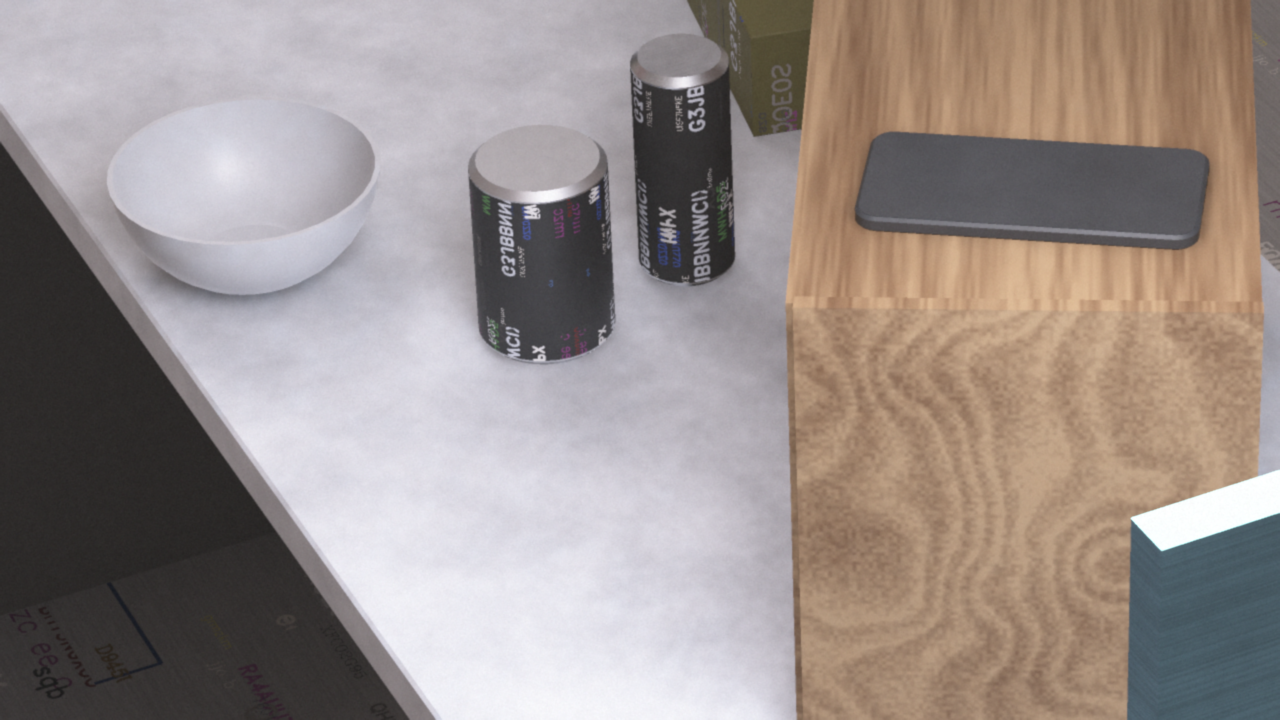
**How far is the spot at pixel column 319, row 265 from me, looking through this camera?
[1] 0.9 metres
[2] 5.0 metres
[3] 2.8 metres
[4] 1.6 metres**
[3] 2.8 metres

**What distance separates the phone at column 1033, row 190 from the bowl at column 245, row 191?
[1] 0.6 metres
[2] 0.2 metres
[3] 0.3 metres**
[1] 0.6 metres

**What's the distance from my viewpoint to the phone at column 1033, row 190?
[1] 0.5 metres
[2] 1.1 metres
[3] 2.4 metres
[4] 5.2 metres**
[3] 2.4 metres

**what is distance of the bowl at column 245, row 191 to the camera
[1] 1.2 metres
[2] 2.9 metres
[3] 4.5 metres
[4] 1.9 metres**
[2] 2.9 metres

